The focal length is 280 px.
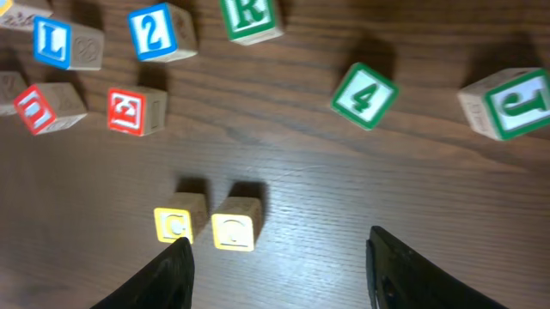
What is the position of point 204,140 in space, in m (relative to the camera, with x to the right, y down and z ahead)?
(-0.054, -0.010, 0.224)

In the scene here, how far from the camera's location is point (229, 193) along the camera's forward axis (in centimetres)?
23.2

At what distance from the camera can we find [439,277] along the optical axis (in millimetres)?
61

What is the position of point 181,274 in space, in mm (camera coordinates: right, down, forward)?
(-28, 37, 85)

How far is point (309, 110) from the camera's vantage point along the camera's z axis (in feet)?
0.66

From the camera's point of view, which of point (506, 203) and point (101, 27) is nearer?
point (506, 203)

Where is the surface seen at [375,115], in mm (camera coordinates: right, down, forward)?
(61, -22, 164)

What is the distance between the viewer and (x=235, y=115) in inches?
8.39

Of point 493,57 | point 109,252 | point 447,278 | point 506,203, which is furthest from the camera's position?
point 109,252

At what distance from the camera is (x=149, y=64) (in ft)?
0.71

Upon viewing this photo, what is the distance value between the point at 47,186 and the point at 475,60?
0.37 meters

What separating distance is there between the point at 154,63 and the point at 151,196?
116 millimetres

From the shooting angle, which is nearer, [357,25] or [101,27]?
[357,25]

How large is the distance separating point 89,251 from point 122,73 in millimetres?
188

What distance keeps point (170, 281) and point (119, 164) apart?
203mm

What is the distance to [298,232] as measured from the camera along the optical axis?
22.9cm

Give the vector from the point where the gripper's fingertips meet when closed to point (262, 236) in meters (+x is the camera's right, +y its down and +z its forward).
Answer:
(-0.008, 0.036, 0.142)

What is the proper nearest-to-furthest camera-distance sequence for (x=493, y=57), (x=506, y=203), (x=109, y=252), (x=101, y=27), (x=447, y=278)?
(x=447, y=278), (x=493, y=57), (x=506, y=203), (x=101, y=27), (x=109, y=252)

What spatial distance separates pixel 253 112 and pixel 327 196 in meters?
0.09

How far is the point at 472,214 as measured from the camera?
7.74 inches

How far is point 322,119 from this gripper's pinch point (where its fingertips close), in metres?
0.13

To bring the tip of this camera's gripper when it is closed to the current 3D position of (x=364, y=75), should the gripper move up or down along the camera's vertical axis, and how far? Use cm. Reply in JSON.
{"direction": "up", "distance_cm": 7.9}

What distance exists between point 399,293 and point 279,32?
160mm

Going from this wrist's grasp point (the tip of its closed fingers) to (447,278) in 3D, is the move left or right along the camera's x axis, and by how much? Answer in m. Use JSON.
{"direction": "right", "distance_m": 0.039}

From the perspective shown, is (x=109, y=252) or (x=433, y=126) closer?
(x=433, y=126)

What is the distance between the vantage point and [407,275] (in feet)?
0.22

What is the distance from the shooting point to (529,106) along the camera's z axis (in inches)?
5.78
